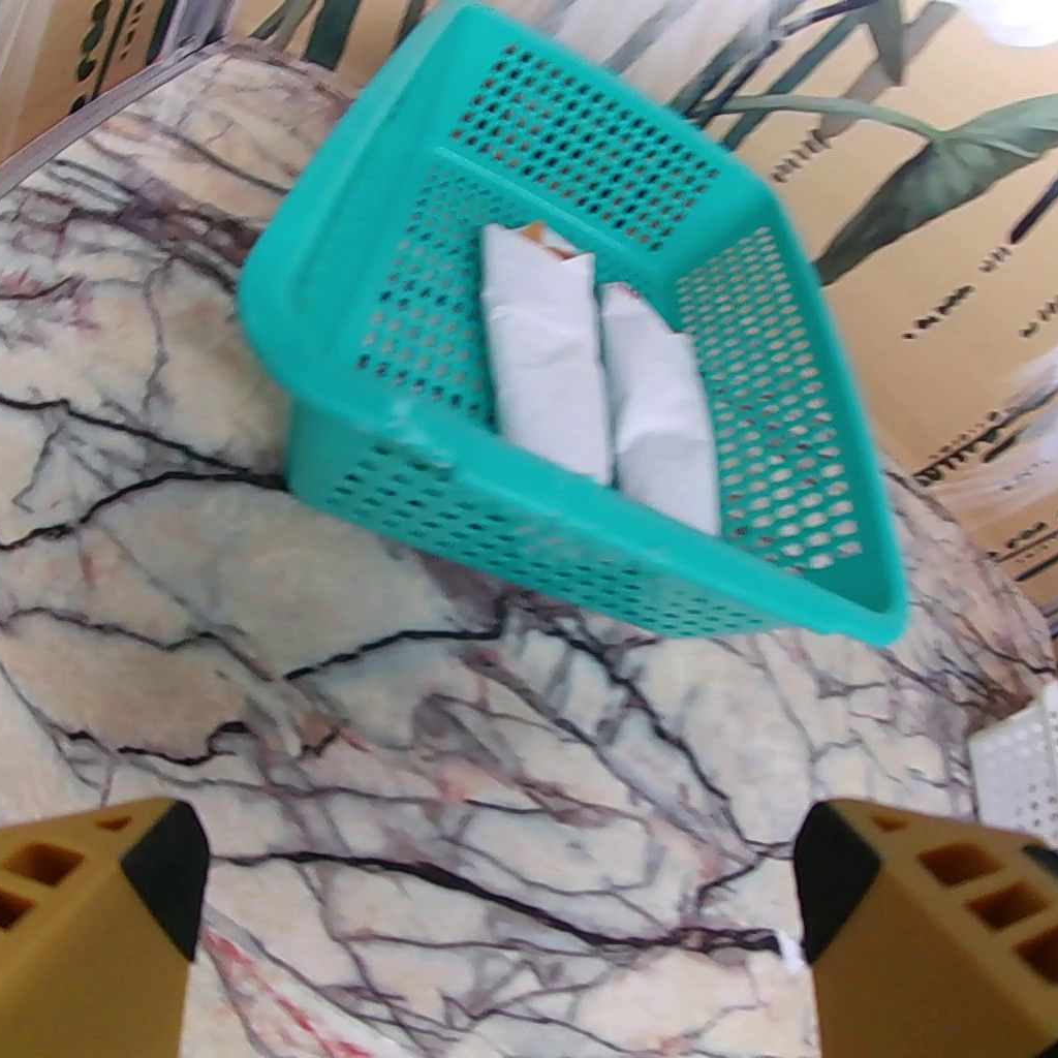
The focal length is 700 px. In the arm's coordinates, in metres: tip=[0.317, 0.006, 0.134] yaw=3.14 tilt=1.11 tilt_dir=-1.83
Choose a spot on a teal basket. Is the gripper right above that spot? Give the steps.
Teal basket: pixel (484, 123)
Where the gripper would land: (282, 857)
Offset right in the picture ~ 0.048 m
Offset up in the picture ~ 0.407 m
Picture right, in the arm's axes = (cos(yaw), sin(yaw)) = (cos(3.14), sin(3.14)) = (-1.000, 0.002)
Picture up, in the arm's axes = (-sin(yaw), cos(yaw)) = (-0.002, -1.000)
Move = offset right * picture right + offset up * picture up = 0.048 * (-1.000, 0.002) + 0.407 * (-0.002, -1.000) = (-0.049, -0.407) m
New position = tip + move = (0.317, 0.006) + (-0.049, -0.407) = (0.268, -0.401) m
Distance to move = sqrt((-0.049)**2 + (-0.407)**2) = 0.410 m
Lined up (within 0.02 m)? 0.410 >= 0.02, so no
